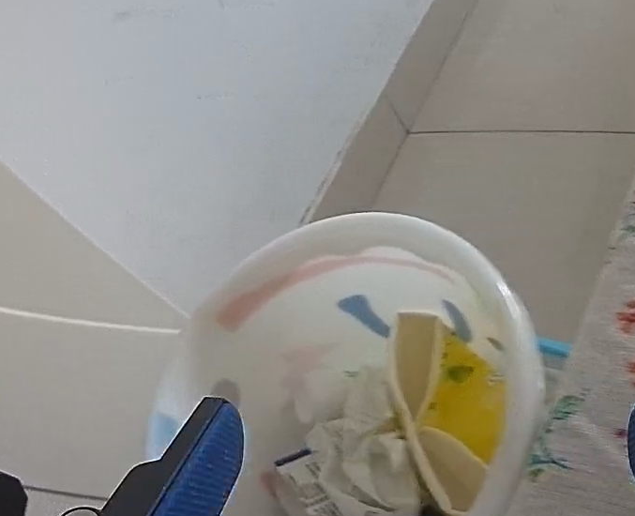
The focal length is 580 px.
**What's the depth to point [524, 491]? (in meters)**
About 0.154 meters

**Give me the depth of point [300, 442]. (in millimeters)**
About 350 millimeters

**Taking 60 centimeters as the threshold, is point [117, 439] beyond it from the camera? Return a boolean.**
False

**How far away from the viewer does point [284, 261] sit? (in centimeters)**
About 29.3 centimeters

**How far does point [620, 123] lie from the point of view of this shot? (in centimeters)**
About 60.3 centimeters

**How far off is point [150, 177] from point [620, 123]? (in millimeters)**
About 523 millimeters

